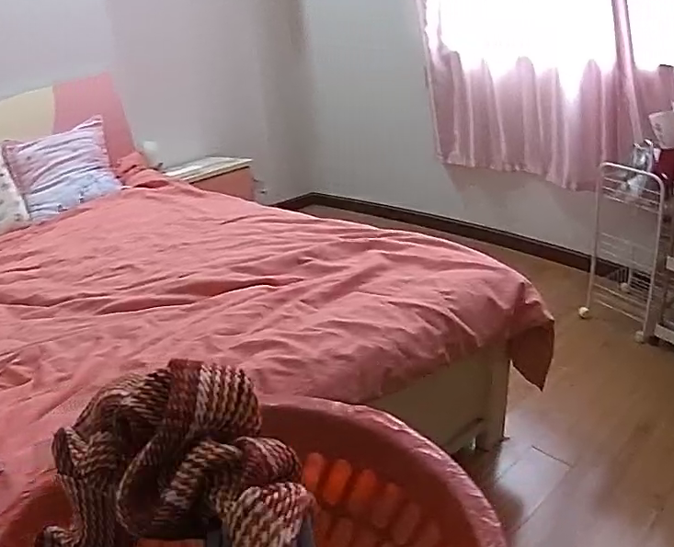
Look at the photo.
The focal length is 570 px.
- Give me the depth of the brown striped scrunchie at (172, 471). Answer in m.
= 0.11
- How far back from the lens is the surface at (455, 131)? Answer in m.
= 2.57
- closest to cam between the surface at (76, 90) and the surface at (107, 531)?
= surface at (107, 531)
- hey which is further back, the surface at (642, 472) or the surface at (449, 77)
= surface at (449, 77)
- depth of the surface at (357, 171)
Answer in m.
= 3.17
